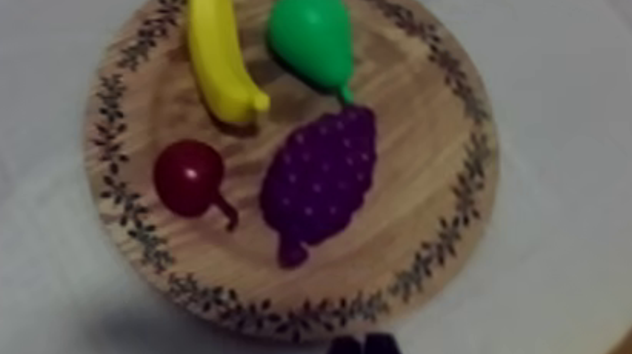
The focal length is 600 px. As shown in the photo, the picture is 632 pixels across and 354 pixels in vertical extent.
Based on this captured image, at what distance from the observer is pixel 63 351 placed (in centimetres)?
35.8

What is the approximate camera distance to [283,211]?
15.10 inches

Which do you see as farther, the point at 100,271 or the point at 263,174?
the point at 263,174

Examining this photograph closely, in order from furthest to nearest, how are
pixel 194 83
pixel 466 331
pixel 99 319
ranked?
pixel 194 83
pixel 466 331
pixel 99 319

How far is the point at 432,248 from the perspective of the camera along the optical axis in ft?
1.392

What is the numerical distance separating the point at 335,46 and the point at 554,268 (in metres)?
0.243

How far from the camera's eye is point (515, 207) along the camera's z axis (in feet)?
1.508

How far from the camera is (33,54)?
0.431m

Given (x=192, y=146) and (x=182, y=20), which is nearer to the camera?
(x=192, y=146)

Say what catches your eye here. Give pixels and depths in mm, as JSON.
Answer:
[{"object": "board", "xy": [425, 106], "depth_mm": 471}, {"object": "pear", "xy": [311, 37], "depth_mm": 429}]

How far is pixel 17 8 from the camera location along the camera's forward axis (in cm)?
44.3

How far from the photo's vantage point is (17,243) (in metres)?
0.377

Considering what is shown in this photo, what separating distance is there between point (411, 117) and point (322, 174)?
11.7 cm

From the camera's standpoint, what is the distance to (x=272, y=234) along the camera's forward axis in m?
0.417

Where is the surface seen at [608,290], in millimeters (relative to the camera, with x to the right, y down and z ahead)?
(242, 93, 450)

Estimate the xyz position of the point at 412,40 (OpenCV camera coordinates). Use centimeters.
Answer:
(8.0, -11.5, 49.0)

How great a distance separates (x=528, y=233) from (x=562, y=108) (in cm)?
13.1

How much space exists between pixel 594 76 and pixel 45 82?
0.488 metres
